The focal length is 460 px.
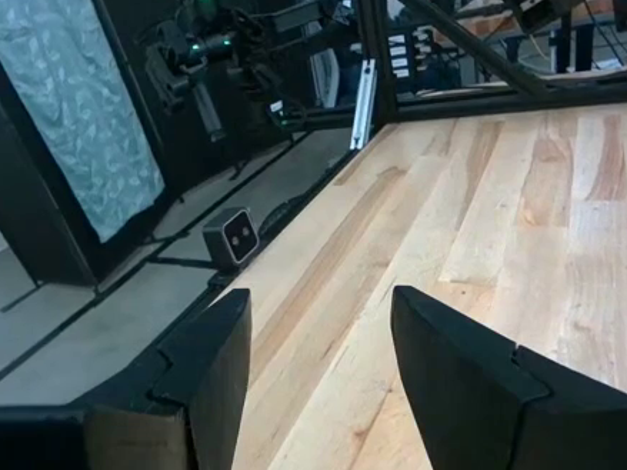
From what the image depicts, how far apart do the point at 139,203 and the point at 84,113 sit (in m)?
0.51

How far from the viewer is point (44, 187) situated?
183.3 centimetres

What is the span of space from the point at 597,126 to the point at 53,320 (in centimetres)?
199.8

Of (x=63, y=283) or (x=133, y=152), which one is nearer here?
(x=63, y=283)

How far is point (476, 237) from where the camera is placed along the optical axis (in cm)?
42.0

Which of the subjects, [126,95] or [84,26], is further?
[126,95]

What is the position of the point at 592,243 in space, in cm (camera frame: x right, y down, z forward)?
(21.9, 0.7, 37.8)

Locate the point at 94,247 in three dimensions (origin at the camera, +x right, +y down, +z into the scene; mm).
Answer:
(-998, 58, 2060)

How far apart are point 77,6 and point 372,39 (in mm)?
1888

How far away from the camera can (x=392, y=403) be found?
291mm

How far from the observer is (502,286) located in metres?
0.36

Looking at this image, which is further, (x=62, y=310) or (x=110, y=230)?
(x=110, y=230)

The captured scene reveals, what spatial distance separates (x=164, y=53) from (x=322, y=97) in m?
0.32

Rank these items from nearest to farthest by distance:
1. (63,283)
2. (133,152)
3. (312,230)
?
(312,230)
(63,283)
(133,152)

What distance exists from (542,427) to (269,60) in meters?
0.86

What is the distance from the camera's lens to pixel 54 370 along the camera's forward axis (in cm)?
159.6

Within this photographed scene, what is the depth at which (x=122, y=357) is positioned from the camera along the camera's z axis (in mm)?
1588

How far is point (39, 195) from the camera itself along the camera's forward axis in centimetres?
186.7

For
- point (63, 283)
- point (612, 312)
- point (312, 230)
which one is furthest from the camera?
point (63, 283)

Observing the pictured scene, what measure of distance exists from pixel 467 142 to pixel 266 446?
48.2 cm

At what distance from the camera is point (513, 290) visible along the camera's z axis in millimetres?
352

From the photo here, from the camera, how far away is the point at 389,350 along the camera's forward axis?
33.0 centimetres

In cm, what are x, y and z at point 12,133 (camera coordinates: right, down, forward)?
(-117.7, -39.6, 173.3)
